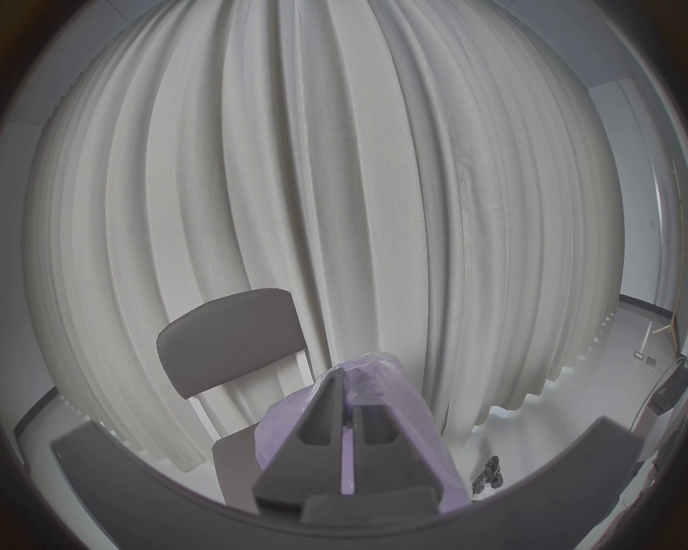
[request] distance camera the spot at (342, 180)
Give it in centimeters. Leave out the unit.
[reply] 36.6
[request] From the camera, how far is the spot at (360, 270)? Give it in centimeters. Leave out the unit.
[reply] 42.7
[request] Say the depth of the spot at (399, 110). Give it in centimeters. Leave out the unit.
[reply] 32.2
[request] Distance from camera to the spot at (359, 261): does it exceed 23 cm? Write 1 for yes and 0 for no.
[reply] 1
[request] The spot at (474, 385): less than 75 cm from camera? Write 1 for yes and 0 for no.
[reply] 1
